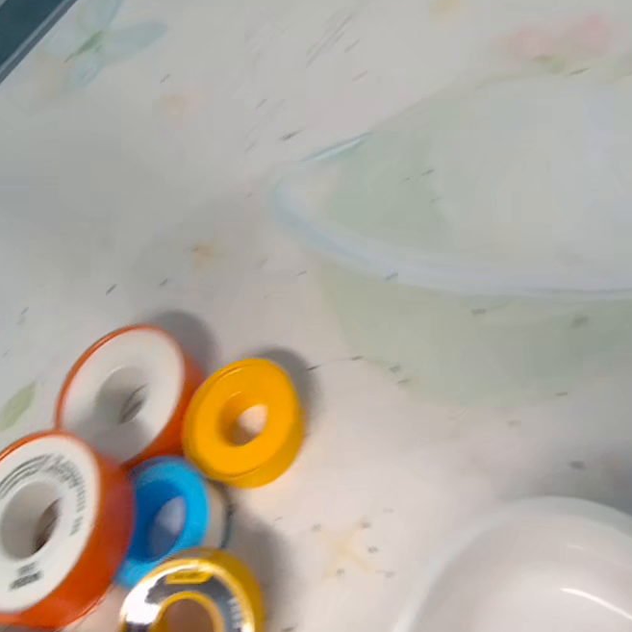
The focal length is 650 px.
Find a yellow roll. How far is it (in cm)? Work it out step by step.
Position in the image: (248, 386)
Endpoints: (200, 470), (289, 381)
Apparent size = √((289 − 200)² + (470 − 381)²) = 126 px
Actual size ≈ 5.7 cm
Depth = focal length × actual size ÷ apparent size = 650 × 5.7 ÷ 126 = 29.4 cm
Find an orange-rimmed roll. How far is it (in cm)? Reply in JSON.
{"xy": [75, 498], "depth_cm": 28.0}
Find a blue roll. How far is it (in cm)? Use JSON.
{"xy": [178, 498], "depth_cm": 30.4}
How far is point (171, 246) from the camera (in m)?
0.402
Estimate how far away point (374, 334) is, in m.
0.333
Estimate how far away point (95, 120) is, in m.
0.483
